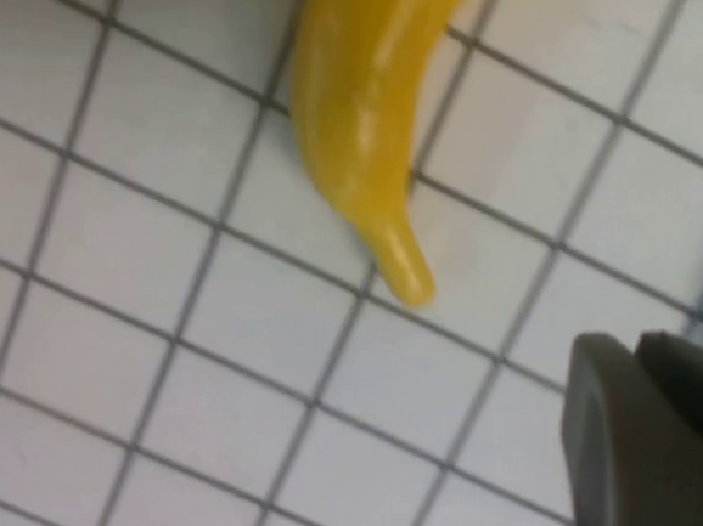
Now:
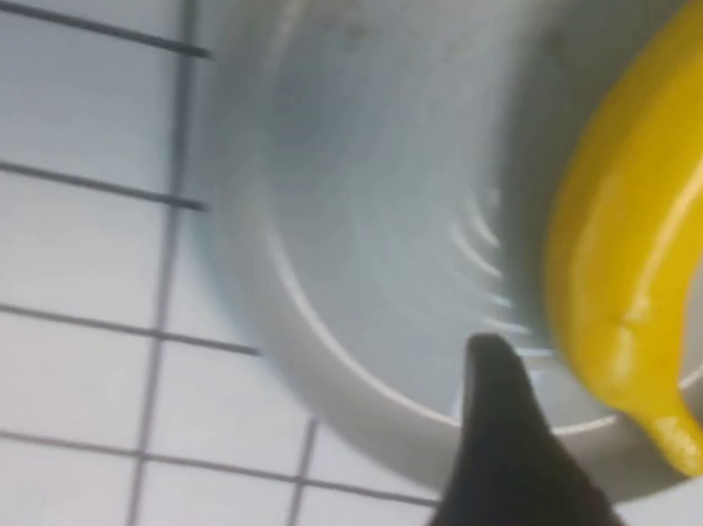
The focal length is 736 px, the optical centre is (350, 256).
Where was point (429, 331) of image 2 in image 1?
out of view
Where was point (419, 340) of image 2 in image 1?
out of view
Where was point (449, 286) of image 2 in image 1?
out of view
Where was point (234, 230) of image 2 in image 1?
out of view
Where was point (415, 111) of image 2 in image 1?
out of view
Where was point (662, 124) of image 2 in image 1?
out of view
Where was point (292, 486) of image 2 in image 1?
out of view
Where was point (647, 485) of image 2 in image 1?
out of view
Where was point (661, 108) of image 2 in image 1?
out of view
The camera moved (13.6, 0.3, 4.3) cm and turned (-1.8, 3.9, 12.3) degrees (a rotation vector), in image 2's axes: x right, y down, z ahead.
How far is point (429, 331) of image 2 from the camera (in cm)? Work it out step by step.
Same point in image 1: out of view, so can't triangulate
Estimated depth ≈ 21.2 cm
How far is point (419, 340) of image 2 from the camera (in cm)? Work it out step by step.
Same point in image 1: out of view, so can't triangulate
Estimated depth ≈ 21.3 cm
